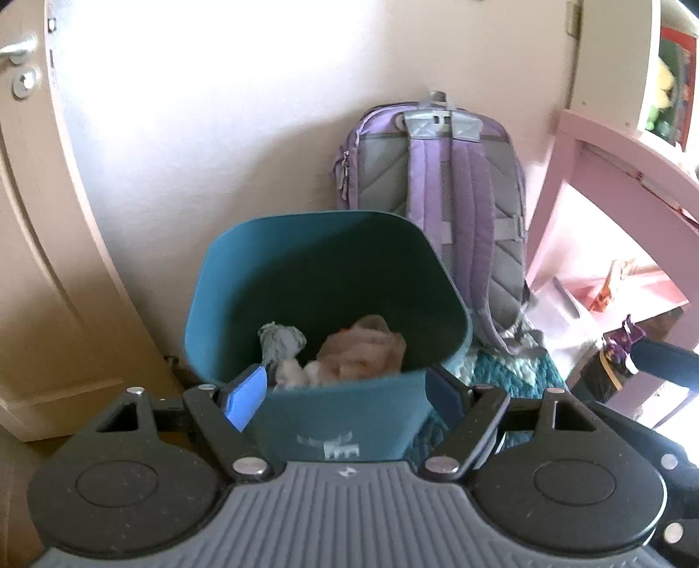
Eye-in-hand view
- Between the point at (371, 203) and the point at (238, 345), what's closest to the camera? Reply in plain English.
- Weighing the point at (371, 203) against the point at (238, 345) for camera distance, the nearer is the point at (238, 345).
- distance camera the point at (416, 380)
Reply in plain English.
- In camera coordinates, the point at (416, 380) has a depth of 20cm.
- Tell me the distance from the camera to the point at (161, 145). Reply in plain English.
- The distance from the camera to the point at (161, 145) is 45cm.
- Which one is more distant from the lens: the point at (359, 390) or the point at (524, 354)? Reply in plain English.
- Of the point at (359, 390) and the point at (524, 354), the camera is farther from the point at (524, 354).
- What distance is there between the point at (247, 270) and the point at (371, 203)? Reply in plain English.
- distance from the point at (247, 270) to the point at (371, 203) is roughly 21cm
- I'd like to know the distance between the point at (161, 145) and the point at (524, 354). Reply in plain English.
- Measured in 3D, the distance from the point at (161, 145) to the point at (524, 354) is 73cm.
